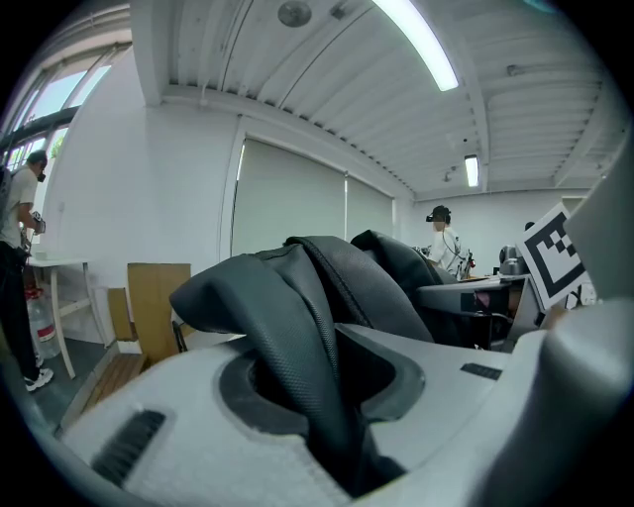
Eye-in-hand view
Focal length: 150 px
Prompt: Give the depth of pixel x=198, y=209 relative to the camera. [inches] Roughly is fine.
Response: 46 inches

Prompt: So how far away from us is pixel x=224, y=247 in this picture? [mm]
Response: 1304 millimetres

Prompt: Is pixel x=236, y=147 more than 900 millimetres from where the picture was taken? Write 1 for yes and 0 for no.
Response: 1

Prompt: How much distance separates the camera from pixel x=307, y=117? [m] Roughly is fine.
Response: 1.58 metres

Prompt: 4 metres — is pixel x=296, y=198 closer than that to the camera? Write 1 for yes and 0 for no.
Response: 1

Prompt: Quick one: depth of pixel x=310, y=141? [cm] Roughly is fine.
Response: 182 centimetres

